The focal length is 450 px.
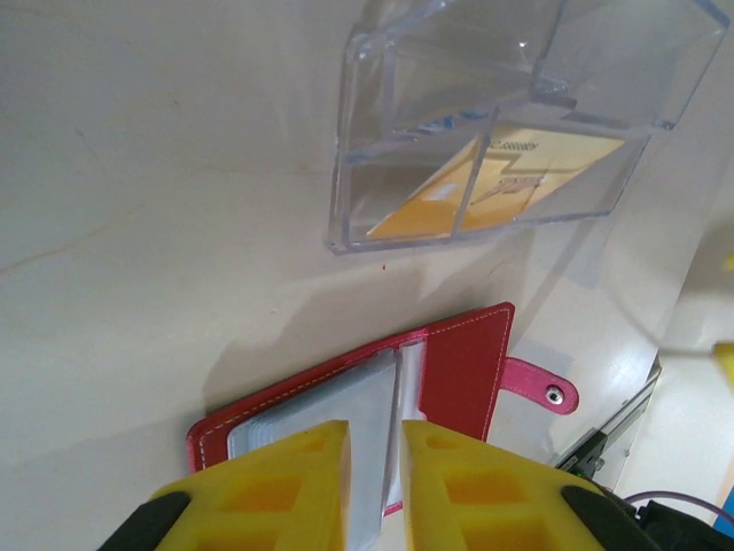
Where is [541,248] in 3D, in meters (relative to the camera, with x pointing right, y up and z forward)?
(0.094, 0.014, 0.244)

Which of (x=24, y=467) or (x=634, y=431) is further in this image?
(x=634, y=431)

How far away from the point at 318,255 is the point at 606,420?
487 millimetres

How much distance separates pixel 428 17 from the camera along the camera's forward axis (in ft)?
0.452

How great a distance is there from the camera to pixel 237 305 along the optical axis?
0.126 meters

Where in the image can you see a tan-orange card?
[505,189]

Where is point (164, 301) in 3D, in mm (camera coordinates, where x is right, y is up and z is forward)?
(-50, -7, 111)

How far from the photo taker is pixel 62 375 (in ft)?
0.331

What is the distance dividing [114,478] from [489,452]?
10.0 centimetres

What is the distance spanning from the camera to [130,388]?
0.113 meters

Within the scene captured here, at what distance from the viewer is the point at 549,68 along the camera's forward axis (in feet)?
0.629

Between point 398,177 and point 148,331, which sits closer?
point 148,331

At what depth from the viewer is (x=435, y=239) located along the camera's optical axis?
0.177 m

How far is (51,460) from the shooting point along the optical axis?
105 millimetres

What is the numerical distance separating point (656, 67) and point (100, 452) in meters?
0.335

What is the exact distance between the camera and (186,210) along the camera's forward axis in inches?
4.23

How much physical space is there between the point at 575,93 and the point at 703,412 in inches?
23.81

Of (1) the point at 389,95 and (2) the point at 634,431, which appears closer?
(1) the point at 389,95
